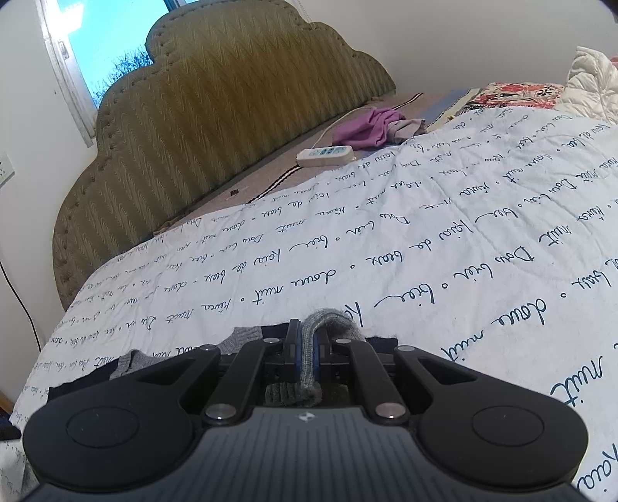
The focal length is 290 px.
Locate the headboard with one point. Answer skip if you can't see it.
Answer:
column 216, row 115
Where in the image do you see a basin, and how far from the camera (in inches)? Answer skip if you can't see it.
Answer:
skip
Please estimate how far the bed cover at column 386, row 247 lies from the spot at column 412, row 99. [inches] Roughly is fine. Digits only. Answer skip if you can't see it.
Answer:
50
